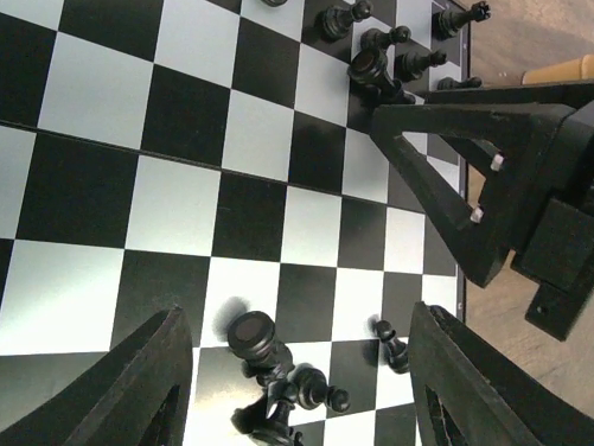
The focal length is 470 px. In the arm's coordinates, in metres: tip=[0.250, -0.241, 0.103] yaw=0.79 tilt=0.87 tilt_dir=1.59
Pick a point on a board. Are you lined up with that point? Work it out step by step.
Board: pixel (142, 140)
Going straight down, the gripper lands at: (153, 297)
Error right in the picture ≈ -0.007 m
Error up in the picture ≈ 0.052 m
Picture right, in the arm's axes = (cos(yaw), sin(yaw)) = (cos(0.79), sin(0.79)) = (0.704, 0.710)
Picture up, in the arm's axes = (-sin(yaw), cos(yaw)) = (-0.710, 0.704)
Move = error right * picture right + error up * picture up = -0.007 * (0.704, 0.710) + 0.052 * (-0.710, 0.704) = (-0.042, 0.032) m
Target = tip + move = (0.250, -0.241) + (-0.042, 0.032) = (0.208, -0.209) m
Length of the move = sqrt((-0.042)^2 + 0.032^2) = 0.053 m
Lined up (within 0.02 m)? 0.053 >= 0.02, so no
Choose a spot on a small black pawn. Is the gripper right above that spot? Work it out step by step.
Small black pawn: pixel (337, 21)
Going straight down, the gripper lands at: (153, 297)
Error right in the picture ≈ 0.078 m
Error up in the picture ≈ 0.116 m
Picture right, in the arm's axes = (cos(yaw), sin(yaw)) = (cos(0.79), sin(0.79)) = (0.704, 0.710)
Picture up, in the arm's axes = (-sin(yaw), cos(yaw)) = (-0.710, 0.704)
Move = error right * picture right + error up * picture up = 0.078 * (0.704, 0.710) + 0.116 * (-0.710, 0.704) = (-0.027, 0.137) m
Target = tip + move = (0.250, -0.241) + (-0.027, 0.137) = (0.223, -0.104) m
Length of the move = sqrt((-0.027)^2 + 0.137^2) = 0.140 m
Lined up (within 0.02 m)? 0.140 >= 0.02, so no
